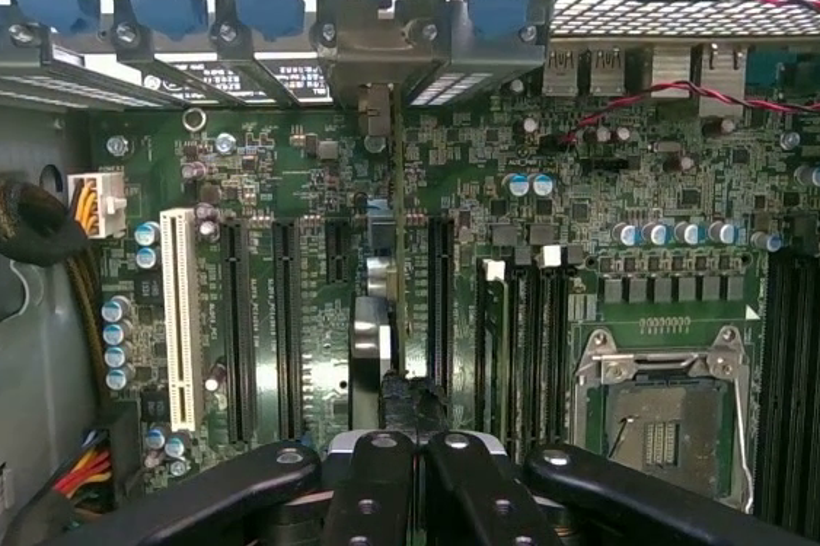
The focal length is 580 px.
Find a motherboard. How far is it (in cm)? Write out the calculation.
Pixel: (564, 251)
Endpoints: (102, 259), (768, 281)
Size in the image = √((768 − 102)² + (281 − 259)²) = 666 px
Actual size ≈ 27.5 cm
Distance = focal length × actual size ÷ size in the image = 580 × 27.5 ÷ 666 = 23.9 cm
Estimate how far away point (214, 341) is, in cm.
23.0
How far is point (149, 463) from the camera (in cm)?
22.6
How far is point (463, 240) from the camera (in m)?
0.231
